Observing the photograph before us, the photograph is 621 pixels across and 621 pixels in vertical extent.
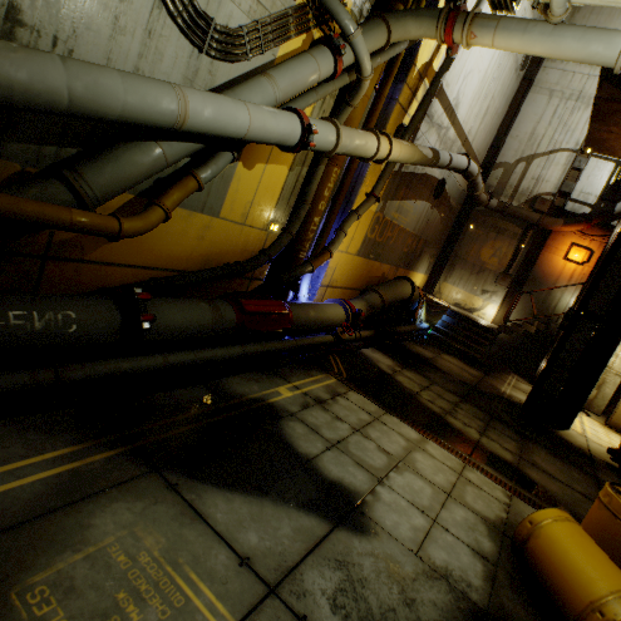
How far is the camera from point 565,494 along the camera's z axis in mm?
6759

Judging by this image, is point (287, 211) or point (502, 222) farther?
point (502, 222)

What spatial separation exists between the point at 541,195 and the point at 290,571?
17.8 metres

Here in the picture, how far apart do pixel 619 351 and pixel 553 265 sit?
14.1ft

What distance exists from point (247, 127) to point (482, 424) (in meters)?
7.32

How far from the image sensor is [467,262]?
17931mm

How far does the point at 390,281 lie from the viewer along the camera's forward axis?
12.7 metres

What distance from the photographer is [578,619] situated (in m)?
3.52

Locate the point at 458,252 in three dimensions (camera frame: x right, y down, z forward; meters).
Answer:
(6.89, -2.70, 18.12)

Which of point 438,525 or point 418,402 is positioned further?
point 418,402

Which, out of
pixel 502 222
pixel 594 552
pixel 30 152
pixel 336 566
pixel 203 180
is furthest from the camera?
pixel 502 222

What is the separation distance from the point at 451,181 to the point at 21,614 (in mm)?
16231

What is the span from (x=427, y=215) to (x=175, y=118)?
1227 cm

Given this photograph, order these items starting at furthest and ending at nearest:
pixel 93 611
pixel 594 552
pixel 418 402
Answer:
pixel 418 402 > pixel 594 552 > pixel 93 611

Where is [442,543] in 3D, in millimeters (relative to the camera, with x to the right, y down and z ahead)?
(1455, 2544, 4415)

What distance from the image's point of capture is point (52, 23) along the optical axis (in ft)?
13.6

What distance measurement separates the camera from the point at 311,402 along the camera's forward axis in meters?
6.38

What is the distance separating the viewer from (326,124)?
640 centimetres

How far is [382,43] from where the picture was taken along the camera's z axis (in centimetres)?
712

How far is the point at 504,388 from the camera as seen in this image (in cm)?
1226

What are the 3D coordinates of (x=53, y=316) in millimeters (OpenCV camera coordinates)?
(-2678, 53, 4382)

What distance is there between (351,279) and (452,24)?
6.98 meters
